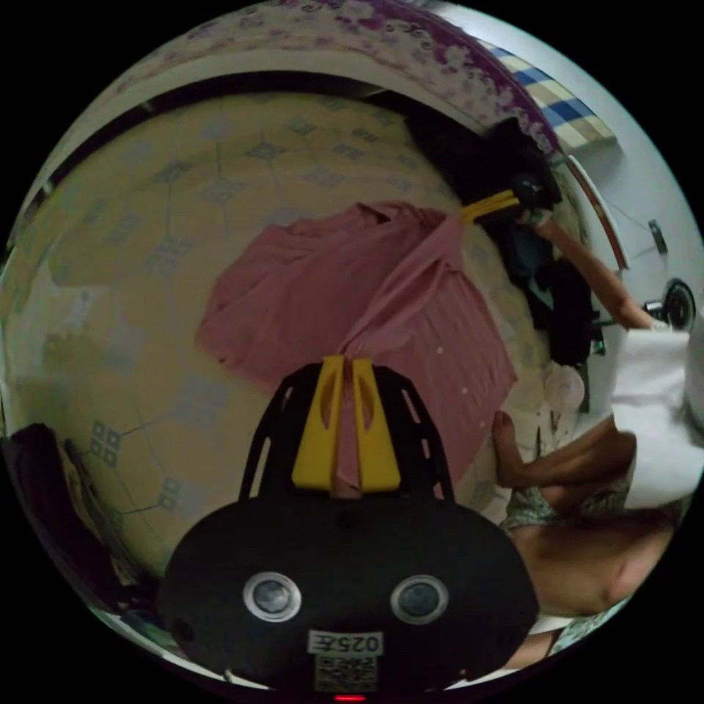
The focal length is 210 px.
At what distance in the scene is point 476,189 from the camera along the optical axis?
1.570 ft

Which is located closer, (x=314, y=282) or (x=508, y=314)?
(x=314, y=282)

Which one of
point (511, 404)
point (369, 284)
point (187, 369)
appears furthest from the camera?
point (511, 404)

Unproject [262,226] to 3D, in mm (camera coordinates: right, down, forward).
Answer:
(-157, -218, 278)

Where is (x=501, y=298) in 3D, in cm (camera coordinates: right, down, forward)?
(44.5, -18.4, 52.3)

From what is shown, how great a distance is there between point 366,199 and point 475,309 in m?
0.357

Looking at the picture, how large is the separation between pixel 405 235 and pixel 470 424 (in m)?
0.422

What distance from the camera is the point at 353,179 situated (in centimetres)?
36.4

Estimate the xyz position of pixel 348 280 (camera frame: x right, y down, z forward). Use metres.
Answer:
(-0.013, -0.123, 0.313)

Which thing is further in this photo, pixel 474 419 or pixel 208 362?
pixel 474 419

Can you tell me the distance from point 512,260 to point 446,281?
40.1 centimetres

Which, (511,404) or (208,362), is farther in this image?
(511,404)

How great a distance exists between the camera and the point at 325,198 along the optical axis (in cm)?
32.9

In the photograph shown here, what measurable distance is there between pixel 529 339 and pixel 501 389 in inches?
11.99

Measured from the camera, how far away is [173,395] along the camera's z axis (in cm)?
20.9

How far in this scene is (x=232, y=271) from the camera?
0.244m

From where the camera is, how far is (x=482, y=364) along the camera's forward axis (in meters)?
0.432

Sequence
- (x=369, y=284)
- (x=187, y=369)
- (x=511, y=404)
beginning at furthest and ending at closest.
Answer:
(x=511, y=404)
(x=369, y=284)
(x=187, y=369)

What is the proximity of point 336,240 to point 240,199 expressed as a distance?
0.650 ft

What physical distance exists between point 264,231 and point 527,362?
81.0 cm

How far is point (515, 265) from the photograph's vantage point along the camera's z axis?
53.8 cm

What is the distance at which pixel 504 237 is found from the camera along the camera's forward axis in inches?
20.95

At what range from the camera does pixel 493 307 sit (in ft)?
1.613
